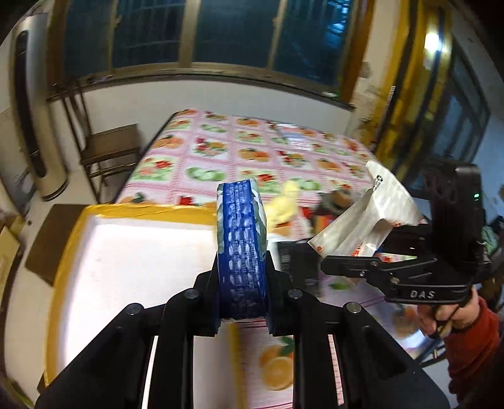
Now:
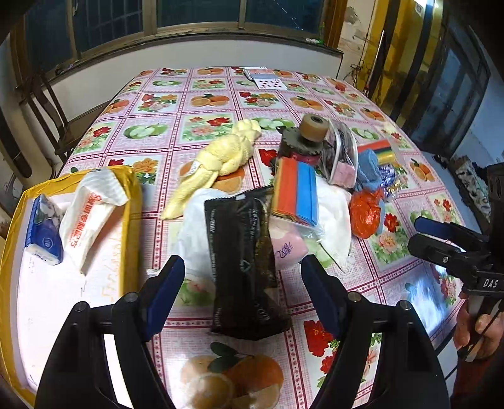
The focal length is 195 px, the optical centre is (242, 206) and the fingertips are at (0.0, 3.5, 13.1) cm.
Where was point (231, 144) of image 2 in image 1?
[288, 203]
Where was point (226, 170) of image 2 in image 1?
[282, 221]
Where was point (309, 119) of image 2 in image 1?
[341, 193]
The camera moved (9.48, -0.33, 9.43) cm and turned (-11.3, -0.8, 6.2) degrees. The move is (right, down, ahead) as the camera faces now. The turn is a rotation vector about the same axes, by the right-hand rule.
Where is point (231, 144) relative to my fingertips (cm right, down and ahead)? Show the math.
Same point in image 1: (288, 203)
Lens distortion: small
Corrected for the turn = (288, 203) rotated by (11.3, 0.8, -6.2) degrees = (289, 159)
Disparity in x = 289 - 231 = 58 px
Pixels from centre = 289 - 242 = 47 px
Depth = (focal length × move right - pixels from centre × move ahead) / disparity = (195 × 9.48 - 47 × 9.43) / 58 = (1848.6 - 443.21) / 58 = 1405.39 / 58 = 24.2 cm
Right of the camera ≈ -1.5 cm
Down from the camera ≈ -8.0 cm
From the fingertips = (right, down, depth) - fingertips = (-1.5, -8.0, 24.2) - (0.0, 3.5, 13.1) = (-1.5, -11.5, 11.1) cm
Would the fingertips close on that exact spot? no
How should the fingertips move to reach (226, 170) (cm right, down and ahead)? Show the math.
Same point in image 1: (282, 221)
Lens distortion: small
Corrected for the turn = (282, 221) rotated by (11.3, 0.8, -6.2) degrees = (284, 178)
Disparity in x = 284 - 226 = 58 px
Pixels from centre = 284 - 242 = 42 px
Depth = (focal length × move right - pixels from centre × move ahead) / disparity = (195 × 9.48 - 42 × 9.43) / 58 = (1848.6 - 396.06) / 58 = 1452.54 / 58 = 25.0 cm
Right of the camera = (x - centre x) × depth / focal length = (226 - 242) × 25.0 / 195 = -2.1 cm
Down from the camera = (y - centre y) × depth / focal length = (170 - 206) × 25.0 / 195 = -4.6 cm
From the fingertips = (right, down, depth) - fingertips = (-2.1, -4.6, 25.0) - (0.0, 3.5, 13.1) = (-2.1, -8.1, 11.9) cm
Would the fingertips close on that exact spot? no
